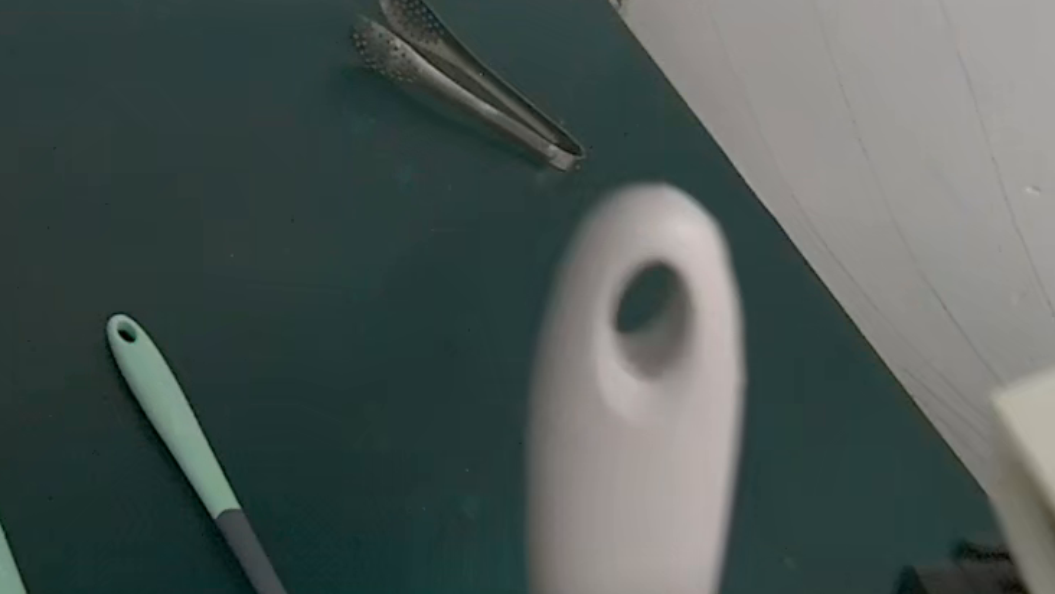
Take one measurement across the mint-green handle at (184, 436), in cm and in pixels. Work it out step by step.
Physical span ≈ 11.0 cm
Edges: (112, 315), (229, 511)
Apparent span = √((229 - 112)² + (511 - 315)²) = 228 px
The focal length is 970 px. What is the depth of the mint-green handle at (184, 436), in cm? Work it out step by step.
Depth = focal length · physical span / apparent span = 970 · 11.0 / 228 = 46.8 cm
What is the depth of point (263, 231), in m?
0.547
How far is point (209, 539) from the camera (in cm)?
44.1
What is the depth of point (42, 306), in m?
0.464
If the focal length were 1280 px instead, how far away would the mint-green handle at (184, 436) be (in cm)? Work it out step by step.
Depth = focal length · physical span / apparent span = 1280 · 11.0 / 228 = 61.8 cm
